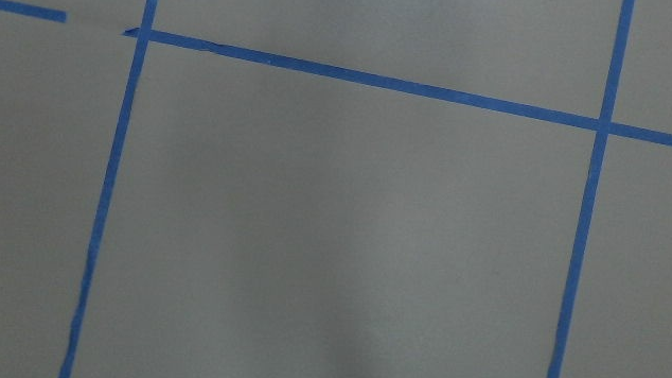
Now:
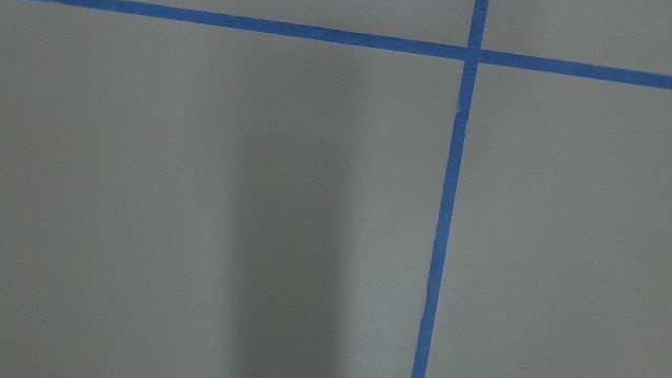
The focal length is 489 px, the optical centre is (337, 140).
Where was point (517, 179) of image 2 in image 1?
[640, 241]
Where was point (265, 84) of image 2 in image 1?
[410, 142]
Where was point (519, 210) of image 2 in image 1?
[641, 270]
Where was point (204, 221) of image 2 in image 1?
[344, 268]
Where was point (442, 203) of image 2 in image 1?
[571, 260]
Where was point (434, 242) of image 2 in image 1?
[562, 296]
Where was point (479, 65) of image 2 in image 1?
[609, 136]
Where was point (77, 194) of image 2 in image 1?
[220, 238]
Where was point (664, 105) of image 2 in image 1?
out of view
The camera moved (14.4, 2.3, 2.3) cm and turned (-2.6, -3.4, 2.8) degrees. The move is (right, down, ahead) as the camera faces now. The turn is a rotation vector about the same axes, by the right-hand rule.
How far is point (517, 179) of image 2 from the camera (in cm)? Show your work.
In image 1: (640, 241)
Lens distortion: small
Without the rotation = (640, 241) rotated by (2.6, 3.4, -2.8) degrees = (683, 206)
Disparity in x = 683 − 517 = 166 px
Pixels from centre = 683 − 337 = 346 px
Depth = (focal length × move right − pixels from centre × move ahead) / disparity = (489 × 14.4 − 346 × 2.3) / 166 = (7041.6 − 795.8) / 166 = 6245.8 / 166 = 37.6 cm
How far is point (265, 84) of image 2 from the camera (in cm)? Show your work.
In image 1: (410, 142)
Lens distortion: small
Without the rotation = (410, 142) rotated by (2.6, 3.4, -2.8) degrees = (440, 115)
Disparity in x = 440 − 265 = 175 px
Pixels from centre = 440 − 337 = 103 px
Depth = (focal length × move right − pixels from centre × move ahead) / disparity = (489 × 14.4 − 103 × 2.3) / 175 = (7041.6 − 236.9) / 175 = 6804.7 / 175 = 38.9 cm
